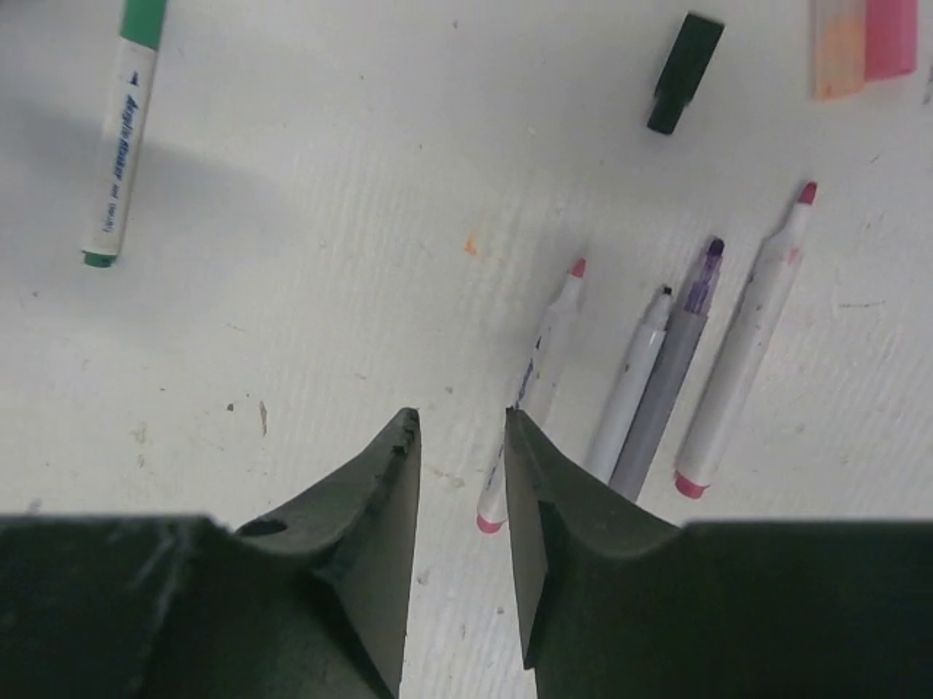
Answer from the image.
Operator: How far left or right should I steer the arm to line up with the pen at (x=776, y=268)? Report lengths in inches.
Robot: About 3.9 inches to the right, I think.
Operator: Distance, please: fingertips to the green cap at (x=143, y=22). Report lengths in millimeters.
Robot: Roughly 202 millimeters.
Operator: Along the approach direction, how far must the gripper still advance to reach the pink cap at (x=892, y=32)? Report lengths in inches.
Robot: Roughly 3.6 inches.
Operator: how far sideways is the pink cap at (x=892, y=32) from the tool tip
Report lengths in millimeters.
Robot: 123 millimeters to the right.
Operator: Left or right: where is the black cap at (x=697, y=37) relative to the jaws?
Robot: Looks like right.
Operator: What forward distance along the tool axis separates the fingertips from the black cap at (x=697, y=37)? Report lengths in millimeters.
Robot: 102 millimeters forward.
